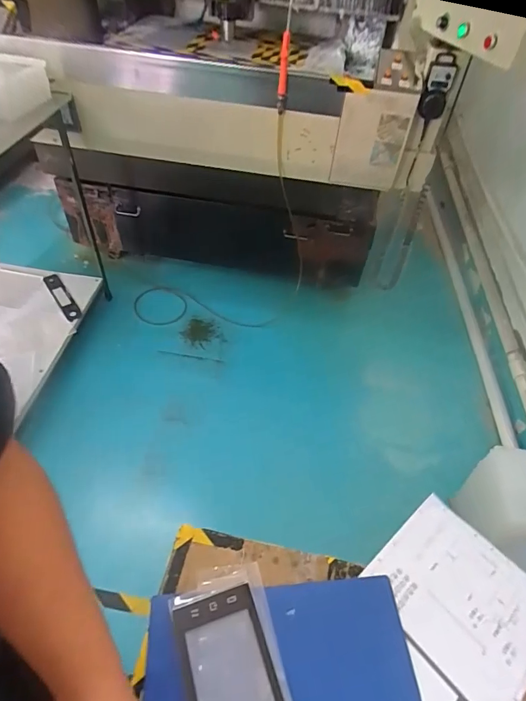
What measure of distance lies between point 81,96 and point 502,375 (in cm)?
187.5

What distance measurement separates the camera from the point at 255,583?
1.786 ft

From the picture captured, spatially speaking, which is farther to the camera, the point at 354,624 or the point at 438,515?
the point at 438,515

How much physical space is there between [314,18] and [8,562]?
96.64 inches

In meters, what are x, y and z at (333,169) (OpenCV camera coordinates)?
(0.234, -0.601, 1.361)

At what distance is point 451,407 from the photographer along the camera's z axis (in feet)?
5.36

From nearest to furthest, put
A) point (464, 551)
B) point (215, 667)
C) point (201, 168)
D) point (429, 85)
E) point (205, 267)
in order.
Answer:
1. point (215, 667)
2. point (464, 551)
3. point (429, 85)
4. point (201, 168)
5. point (205, 267)

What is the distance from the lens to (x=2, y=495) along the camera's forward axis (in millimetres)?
320

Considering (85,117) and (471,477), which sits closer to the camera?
(471,477)

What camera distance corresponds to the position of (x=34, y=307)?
5.476 feet

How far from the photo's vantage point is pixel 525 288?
1.52 meters

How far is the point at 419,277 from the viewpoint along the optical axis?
1.86 meters

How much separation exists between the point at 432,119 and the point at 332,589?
128.1cm

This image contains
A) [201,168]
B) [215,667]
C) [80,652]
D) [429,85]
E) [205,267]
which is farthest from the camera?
[205,267]

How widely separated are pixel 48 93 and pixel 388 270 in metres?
1.30

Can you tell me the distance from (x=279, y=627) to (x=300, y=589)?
0.168 feet

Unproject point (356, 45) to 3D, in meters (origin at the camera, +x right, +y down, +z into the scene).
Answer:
(0.407, -1.331, 1.787)

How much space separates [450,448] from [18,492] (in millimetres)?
1437

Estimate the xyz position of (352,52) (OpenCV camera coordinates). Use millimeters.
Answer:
(395, -1318, 1808)

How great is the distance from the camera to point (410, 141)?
1.27 meters

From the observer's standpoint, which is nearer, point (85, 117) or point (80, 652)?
point (80, 652)

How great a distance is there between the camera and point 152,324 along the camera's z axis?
169.4cm

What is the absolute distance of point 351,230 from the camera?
1.65m
